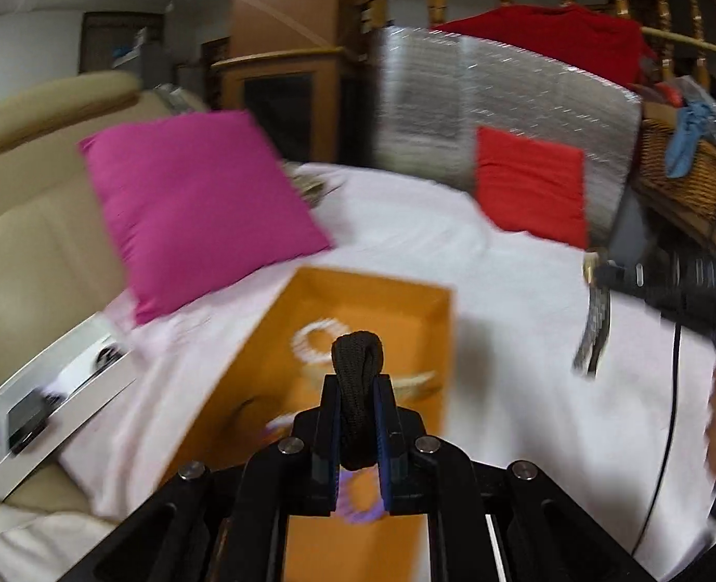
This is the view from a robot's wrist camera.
The spot at pixel (617, 353) is how far from the camera? Roughly is fine.
373 millimetres
Where in the image can you see the red pillow?
(529, 189)
Locate a watch and estimate the distance from the camera (millimetres).
(592, 325), 196 millimetres
quick check: the orange box at (405, 305) or the spot at pixel (242, 171) closer to cam?
The orange box at (405, 305)
